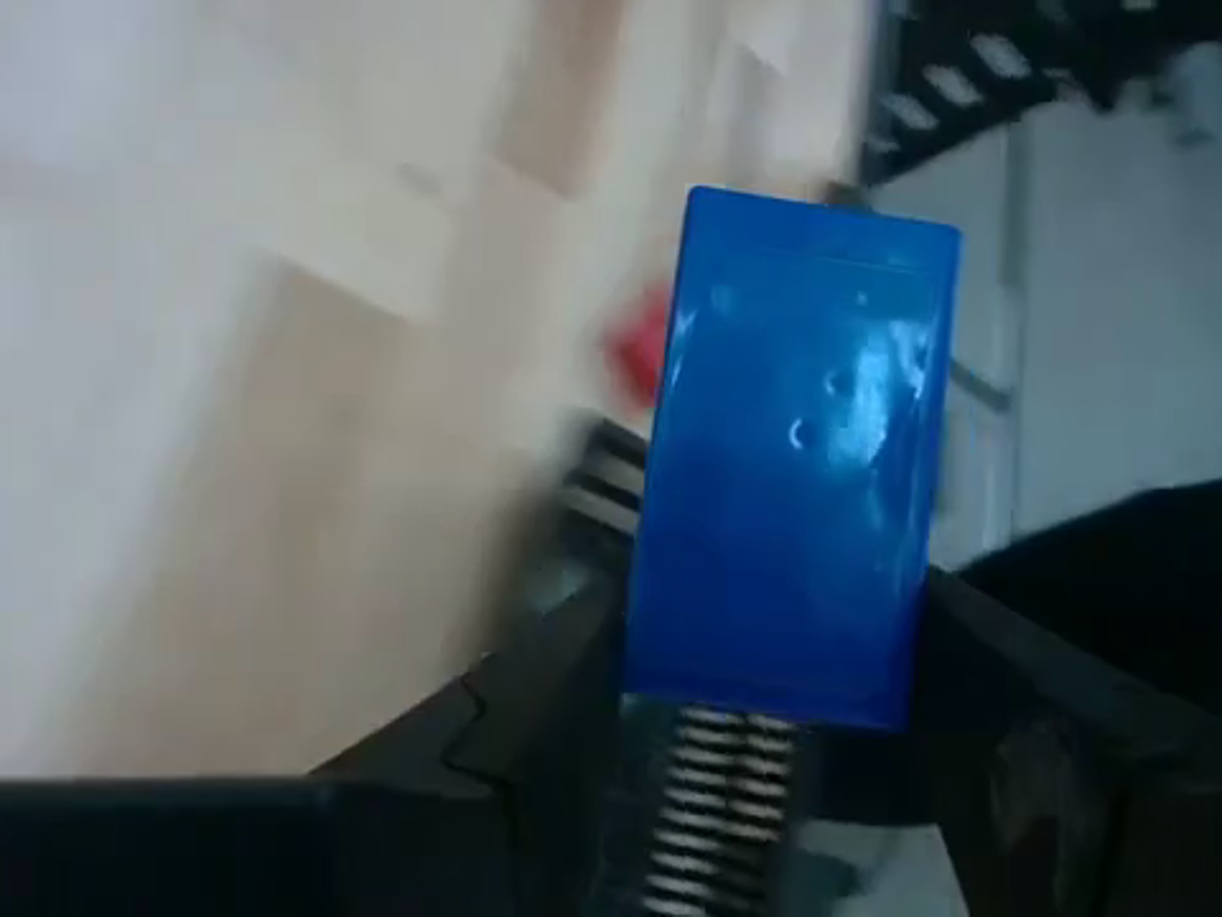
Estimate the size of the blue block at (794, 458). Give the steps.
Physical size ≈ 6.4 cm
Edge pixels: (759, 712), (829, 207)
Size in the image = √((829 − 759)² + (712 − 207)²) = 510 px
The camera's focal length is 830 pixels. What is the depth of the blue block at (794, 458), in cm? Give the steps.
Depth = focal length × physical size / size in the image = 830 × 6.4 / 510 = 10.4 cm
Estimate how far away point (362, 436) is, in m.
0.25
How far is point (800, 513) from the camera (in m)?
0.10
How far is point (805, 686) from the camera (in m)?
0.10
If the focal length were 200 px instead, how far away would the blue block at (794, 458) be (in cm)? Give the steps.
Depth = focal length × physical size / size in the image = 200 × 6.4 / 510 = 2.5 cm
